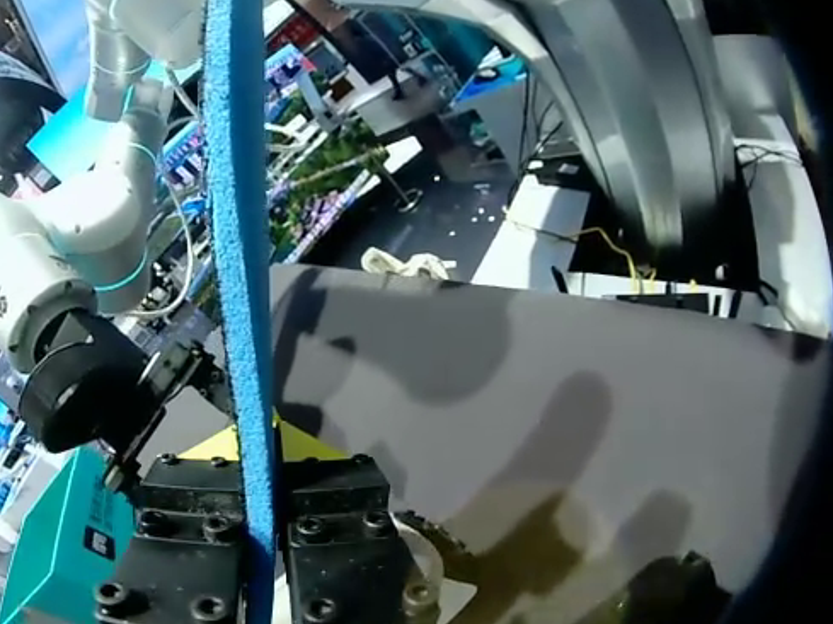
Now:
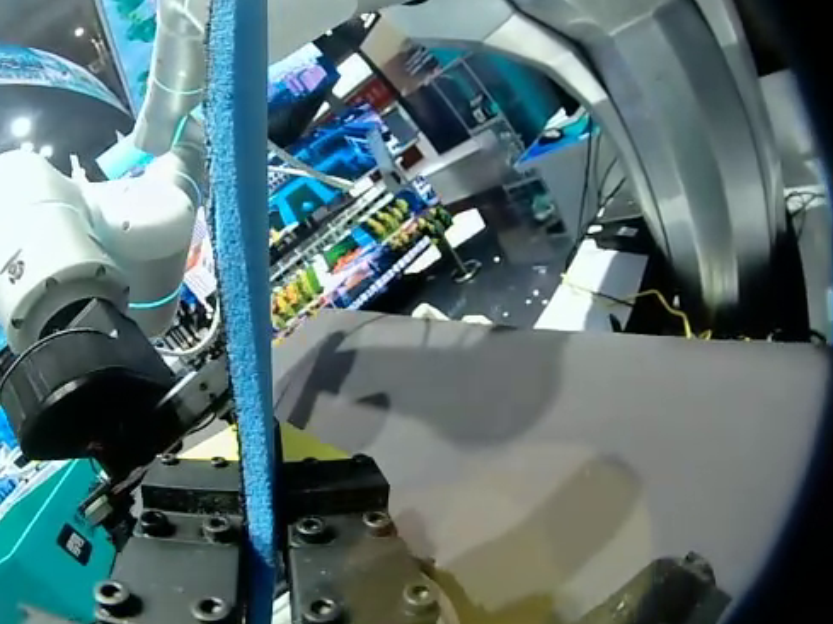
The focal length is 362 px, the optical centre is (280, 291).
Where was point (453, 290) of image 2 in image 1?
[398, 220]
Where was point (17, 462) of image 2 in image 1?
[6, 464]
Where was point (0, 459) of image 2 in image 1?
out of view
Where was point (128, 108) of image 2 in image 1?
[49, 81]
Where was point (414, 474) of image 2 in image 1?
[389, 427]
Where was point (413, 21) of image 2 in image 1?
out of view
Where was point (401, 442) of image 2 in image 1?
[372, 397]
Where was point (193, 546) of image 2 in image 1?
on the gripper
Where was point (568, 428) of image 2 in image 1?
[517, 381]
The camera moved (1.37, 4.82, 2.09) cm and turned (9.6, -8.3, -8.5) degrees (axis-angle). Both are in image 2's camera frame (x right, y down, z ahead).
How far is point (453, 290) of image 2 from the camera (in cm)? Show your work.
In image 1: (398, 220)
Lens distortion: too large to triangulate
Depth ≈ 214.6 cm
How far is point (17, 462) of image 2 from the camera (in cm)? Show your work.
In image 1: (6, 464)
Lens distortion: too large to triangulate
Depth ≈ 378.5 cm
